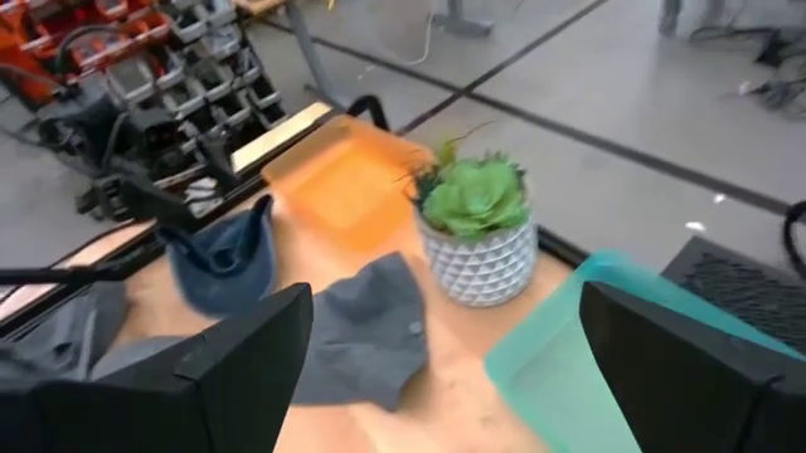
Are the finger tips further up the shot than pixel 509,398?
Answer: yes
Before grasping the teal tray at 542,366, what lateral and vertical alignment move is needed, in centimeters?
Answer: right: 13.1 cm, then down: 22.4 cm
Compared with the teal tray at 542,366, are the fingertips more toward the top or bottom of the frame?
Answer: top
